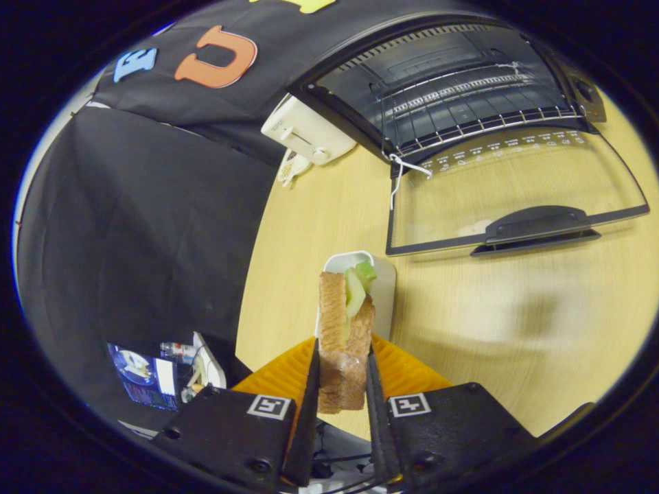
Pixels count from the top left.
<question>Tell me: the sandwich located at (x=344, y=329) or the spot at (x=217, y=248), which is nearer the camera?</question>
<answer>the sandwich located at (x=344, y=329)</answer>
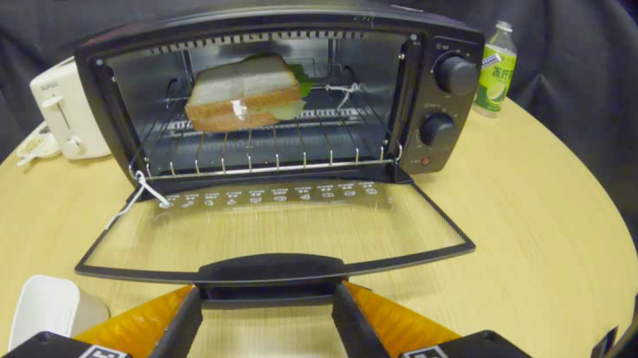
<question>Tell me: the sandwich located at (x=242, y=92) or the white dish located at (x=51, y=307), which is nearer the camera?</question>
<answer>the white dish</answer>
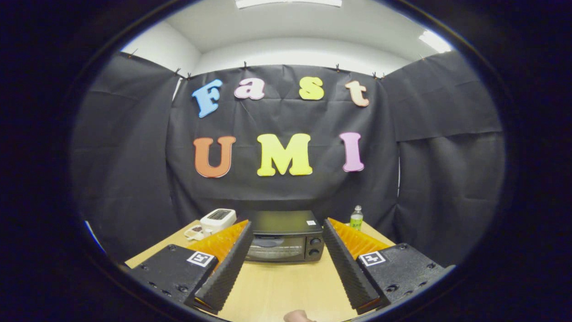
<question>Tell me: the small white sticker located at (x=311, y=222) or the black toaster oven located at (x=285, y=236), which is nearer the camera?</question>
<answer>the black toaster oven</answer>
